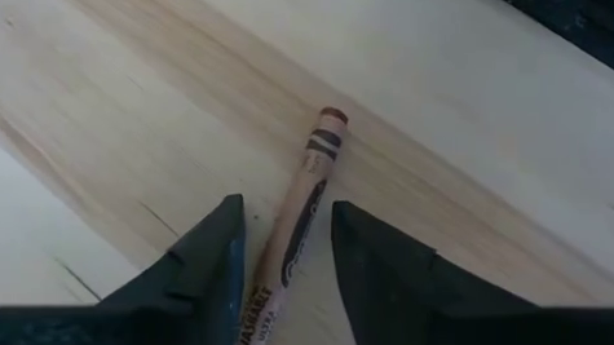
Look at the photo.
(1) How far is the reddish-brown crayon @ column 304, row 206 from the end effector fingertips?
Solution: 0.018m
